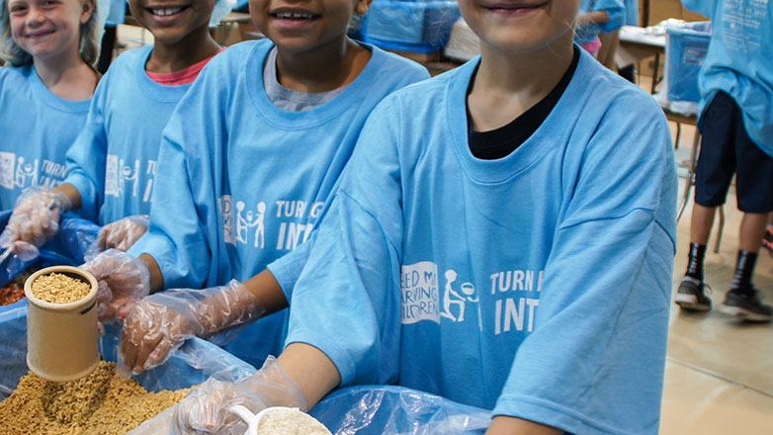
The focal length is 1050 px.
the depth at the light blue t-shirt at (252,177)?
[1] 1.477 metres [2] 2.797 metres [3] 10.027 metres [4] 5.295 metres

1

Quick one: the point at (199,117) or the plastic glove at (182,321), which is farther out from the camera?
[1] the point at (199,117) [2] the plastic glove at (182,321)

1

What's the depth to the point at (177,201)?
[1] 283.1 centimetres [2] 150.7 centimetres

2

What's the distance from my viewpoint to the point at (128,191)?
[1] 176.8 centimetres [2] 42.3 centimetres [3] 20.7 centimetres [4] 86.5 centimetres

1

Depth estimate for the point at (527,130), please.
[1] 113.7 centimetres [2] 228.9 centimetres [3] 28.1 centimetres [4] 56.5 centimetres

1

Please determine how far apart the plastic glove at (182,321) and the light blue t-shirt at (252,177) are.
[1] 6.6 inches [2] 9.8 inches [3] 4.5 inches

2

